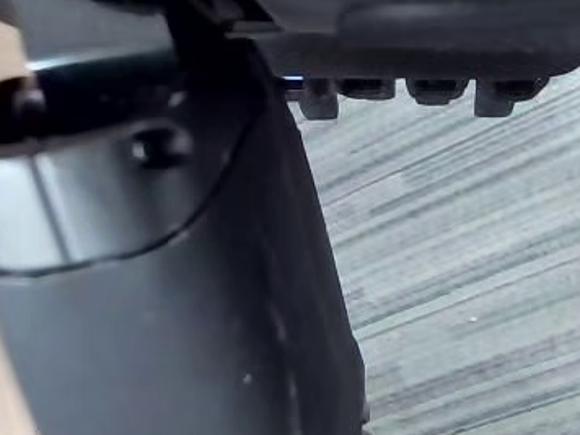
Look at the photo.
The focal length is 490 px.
Prompt: At what distance from the camera does the surface at (199, 137) appear? Answer in millimetres.
Response: 48

Prompt: Okay, the surface at (336, 360) versus the surface at (416, 427): which one's closer to the camera?
Response: surface at (336, 360)

Prompt: Distance of the surface at (100, 364) from camera < 30 mm?
Response: No

Prompt: I'd like to know the distance between the surface at (416, 427) and the surface at (100, 364). Answer in millimetres.
Response: 647

